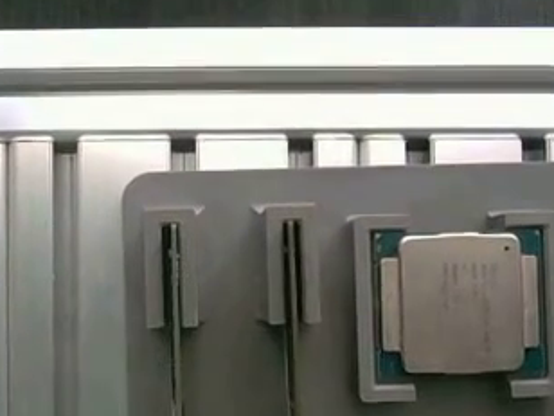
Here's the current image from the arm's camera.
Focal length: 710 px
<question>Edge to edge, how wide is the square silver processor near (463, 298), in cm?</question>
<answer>roughly 4 centimetres</answer>
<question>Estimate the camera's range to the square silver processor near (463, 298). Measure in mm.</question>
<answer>roughly 218 millimetres</answer>
